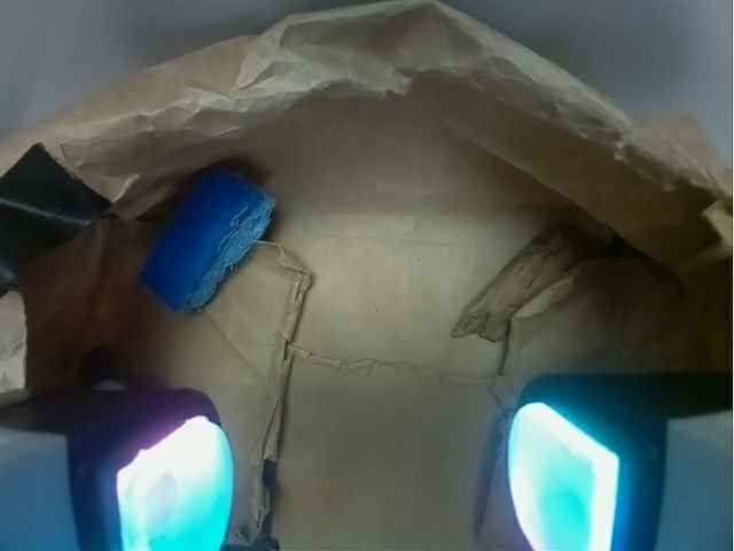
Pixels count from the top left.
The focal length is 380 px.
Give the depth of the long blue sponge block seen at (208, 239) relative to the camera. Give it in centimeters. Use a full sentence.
Looking through the camera, the long blue sponge block seen at (208, 239) is about 17.3 cm away.
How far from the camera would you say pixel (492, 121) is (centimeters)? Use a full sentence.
The range from the camera to pixel (492, 121) is 12.5 cm.
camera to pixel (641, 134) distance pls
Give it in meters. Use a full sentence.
The camera sees pixel (641, 134) at a depth of 0.090 m.
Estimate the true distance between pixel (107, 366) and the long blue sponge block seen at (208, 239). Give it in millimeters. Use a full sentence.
The long blue sponge block seen at (208, 239) lies at a distance from pixel (107, 366) of about 102 mm.
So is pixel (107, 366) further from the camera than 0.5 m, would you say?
No.
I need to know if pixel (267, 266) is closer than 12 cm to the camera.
No.
